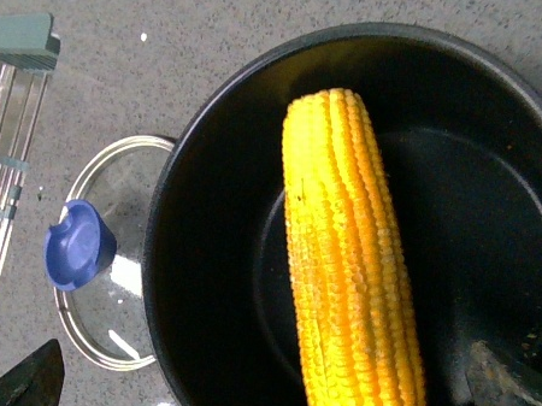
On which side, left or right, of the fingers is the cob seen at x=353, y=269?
Right

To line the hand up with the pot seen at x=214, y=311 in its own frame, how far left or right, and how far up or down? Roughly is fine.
0.01m left, then 0.09m down

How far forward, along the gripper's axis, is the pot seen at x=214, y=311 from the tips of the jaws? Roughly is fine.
~0.12m

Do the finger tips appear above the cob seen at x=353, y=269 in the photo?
No

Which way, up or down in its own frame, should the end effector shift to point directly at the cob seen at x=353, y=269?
Down

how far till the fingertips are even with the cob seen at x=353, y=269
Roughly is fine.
~0.09m

